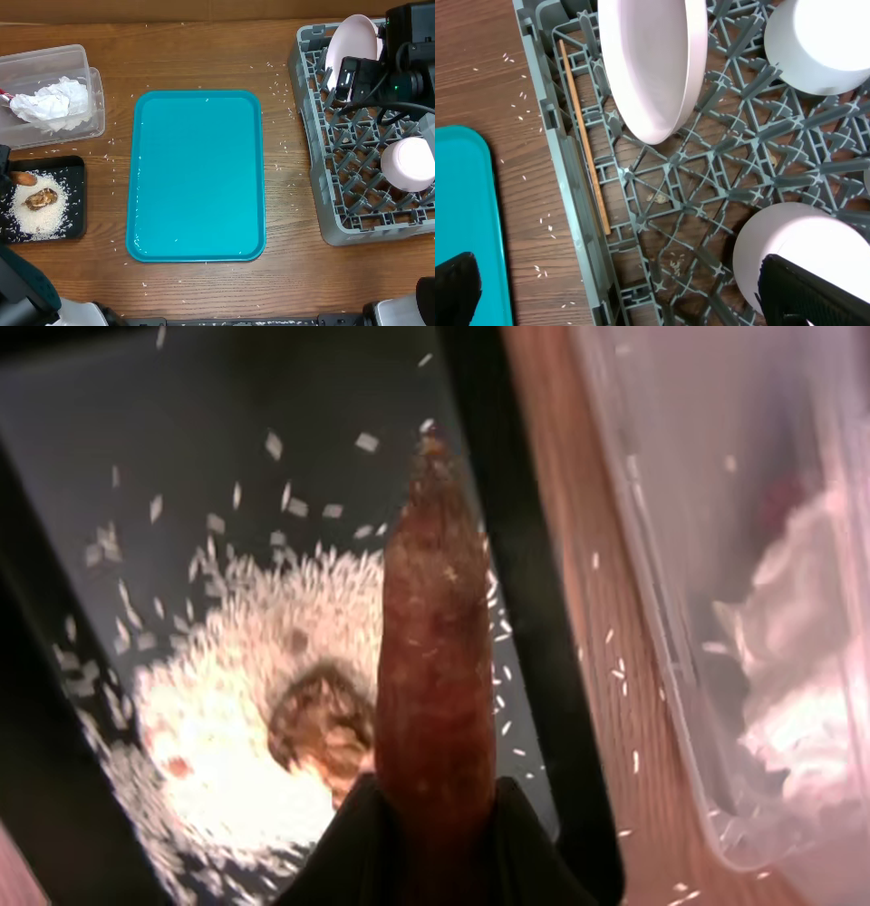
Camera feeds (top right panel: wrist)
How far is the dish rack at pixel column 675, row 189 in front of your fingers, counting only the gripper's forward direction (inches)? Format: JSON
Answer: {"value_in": 8.8}
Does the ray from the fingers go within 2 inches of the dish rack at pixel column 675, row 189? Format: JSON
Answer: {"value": false}
